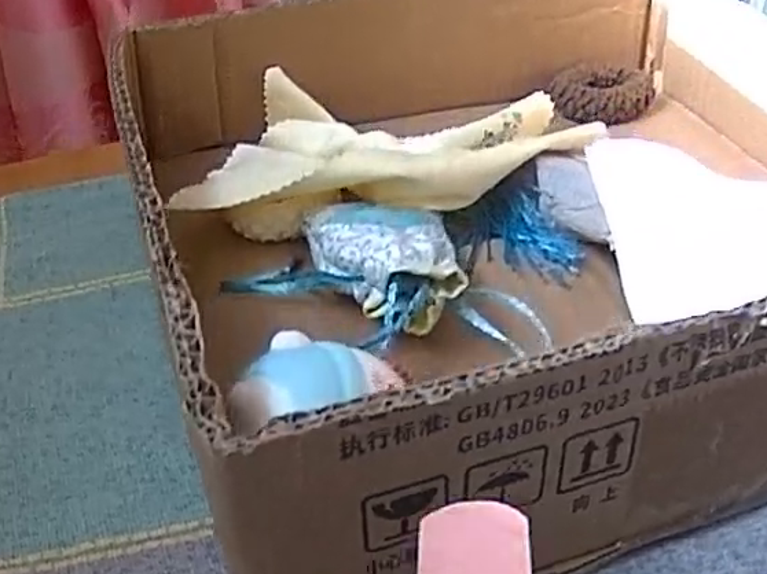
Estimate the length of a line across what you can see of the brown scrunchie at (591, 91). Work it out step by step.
Real size ≈ 4.5 cm
Edge pixels: (550, 94), (653, 94)
Size in pixels = 653 − 550 = 103 px
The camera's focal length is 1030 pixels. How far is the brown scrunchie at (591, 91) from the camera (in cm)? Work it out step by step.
Distance = focal length × real size ÷ size in pixels = 1030 × 4.5 ÷ 103 = 45.0 cm
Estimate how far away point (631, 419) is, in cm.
23.4
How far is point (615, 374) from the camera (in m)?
0.222
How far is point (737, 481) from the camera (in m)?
0.272
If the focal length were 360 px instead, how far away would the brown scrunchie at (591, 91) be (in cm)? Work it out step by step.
Distance = focal length × real size ÷ size in pixels = 360 × 4.5 ÷ 103 = 15.7 cm
